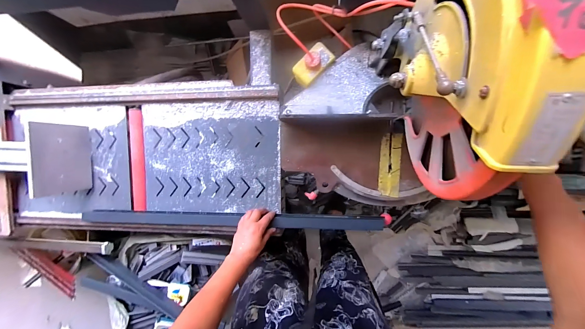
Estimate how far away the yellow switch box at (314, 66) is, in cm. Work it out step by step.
Edges: (295, 80), (328, 49)
Actual span: about 11.4 cm
Span in the image = sqrt((328 - 295)^2 + (80 - 49)^2) = 45 px
Focal length: about 250 px
Distance = focal length * actual span / span in the image = 250 * 11.4 / 45 = 63.3 cm
